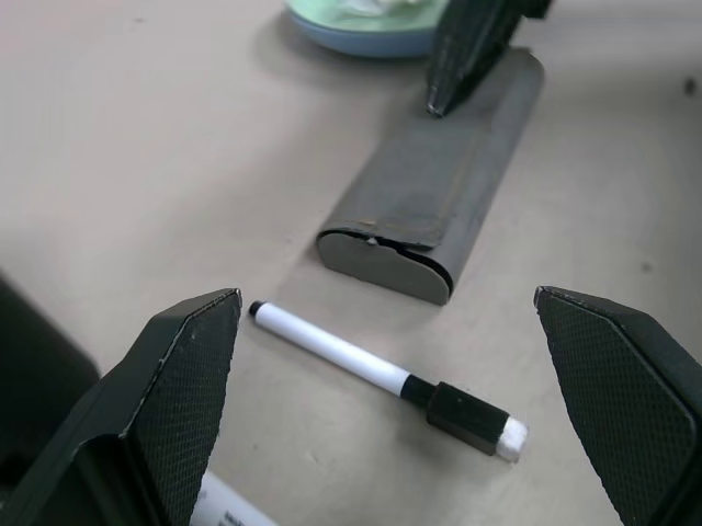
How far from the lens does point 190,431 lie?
72 mm

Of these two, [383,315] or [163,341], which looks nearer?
[163,341]

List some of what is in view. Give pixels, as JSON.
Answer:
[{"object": "light blue plate", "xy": [362, 42]}]

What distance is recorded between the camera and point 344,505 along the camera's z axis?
5.15 inches

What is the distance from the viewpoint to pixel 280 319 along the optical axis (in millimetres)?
171

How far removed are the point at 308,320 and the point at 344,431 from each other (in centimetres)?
4.9

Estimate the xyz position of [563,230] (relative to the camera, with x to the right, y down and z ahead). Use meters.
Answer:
(0.092, -0.014, 0.187)

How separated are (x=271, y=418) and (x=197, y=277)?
0.267ft

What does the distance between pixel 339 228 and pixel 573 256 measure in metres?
0.10

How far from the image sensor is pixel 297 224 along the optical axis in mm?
215

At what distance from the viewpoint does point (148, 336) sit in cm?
7.3

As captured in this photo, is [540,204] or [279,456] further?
[540,204]

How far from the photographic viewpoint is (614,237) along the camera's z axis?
0.593 ft

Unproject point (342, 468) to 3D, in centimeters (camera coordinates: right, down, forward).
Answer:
(-0.3, 6.6, 13.8)

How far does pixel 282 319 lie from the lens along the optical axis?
0.561 ft

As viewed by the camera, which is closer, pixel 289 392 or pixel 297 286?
pixel 289 392

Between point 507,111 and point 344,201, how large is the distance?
0.09 metres

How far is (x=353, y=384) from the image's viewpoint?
0.511ft
